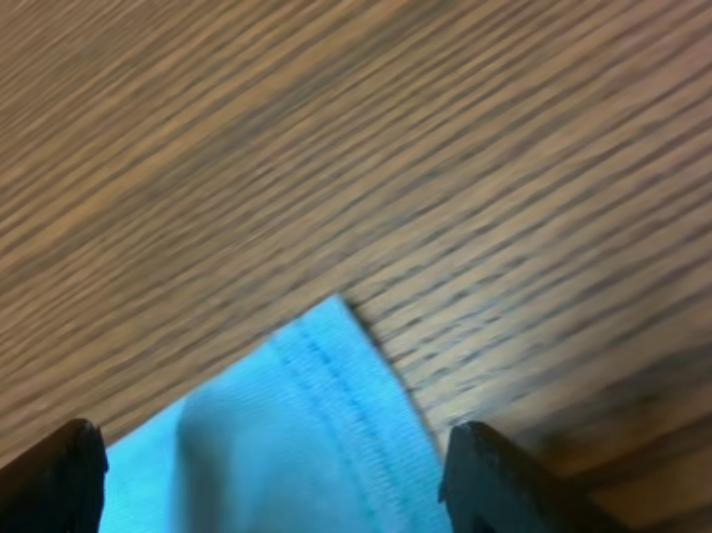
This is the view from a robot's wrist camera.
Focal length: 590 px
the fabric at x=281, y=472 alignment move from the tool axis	2 millimeters to the right, 15 millimeters down
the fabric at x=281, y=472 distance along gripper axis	10 millimeters
